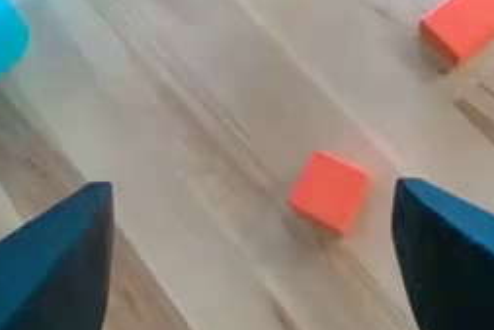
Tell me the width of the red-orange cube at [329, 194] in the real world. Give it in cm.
3.1
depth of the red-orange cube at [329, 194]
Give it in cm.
30.5
